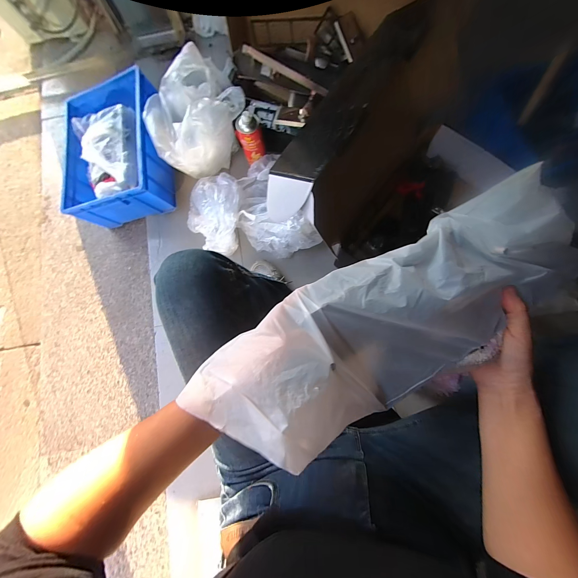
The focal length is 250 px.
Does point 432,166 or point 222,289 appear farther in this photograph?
point 432,166

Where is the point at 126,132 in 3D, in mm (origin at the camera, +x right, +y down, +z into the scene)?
(-478, -461, 739)

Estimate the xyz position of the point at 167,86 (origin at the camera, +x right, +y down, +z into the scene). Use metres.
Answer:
(-0.346, -0.578, 0.716)

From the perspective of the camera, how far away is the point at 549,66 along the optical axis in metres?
0.664

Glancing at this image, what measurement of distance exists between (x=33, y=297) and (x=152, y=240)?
0.456 meters

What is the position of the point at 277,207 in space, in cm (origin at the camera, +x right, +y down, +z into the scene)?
(-2.4, -17.3, 53.3)

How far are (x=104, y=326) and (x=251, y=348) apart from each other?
0.832m

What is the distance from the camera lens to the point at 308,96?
0.713 m

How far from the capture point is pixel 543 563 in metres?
0.222

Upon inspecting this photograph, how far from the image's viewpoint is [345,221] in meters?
0.710

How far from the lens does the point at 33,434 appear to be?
764 mm

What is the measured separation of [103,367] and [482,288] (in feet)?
3.225

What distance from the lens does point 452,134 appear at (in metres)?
0.704

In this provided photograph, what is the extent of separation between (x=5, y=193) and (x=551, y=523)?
61.36 inches

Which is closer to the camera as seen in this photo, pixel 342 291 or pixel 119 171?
pixel 342 291

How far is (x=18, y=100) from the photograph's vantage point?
1025 mm

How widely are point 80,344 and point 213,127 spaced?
2.578 feet

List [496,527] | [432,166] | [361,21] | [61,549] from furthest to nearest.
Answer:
[432,166] → [361,21] → [496,527] → [61,549]

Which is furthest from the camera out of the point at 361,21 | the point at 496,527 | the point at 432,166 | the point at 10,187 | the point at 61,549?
the point at 10,187

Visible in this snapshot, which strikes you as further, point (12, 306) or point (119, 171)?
point (12, 306)

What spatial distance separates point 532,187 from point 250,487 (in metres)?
0.486

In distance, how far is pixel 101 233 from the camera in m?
0.862

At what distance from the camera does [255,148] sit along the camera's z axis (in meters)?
0.722
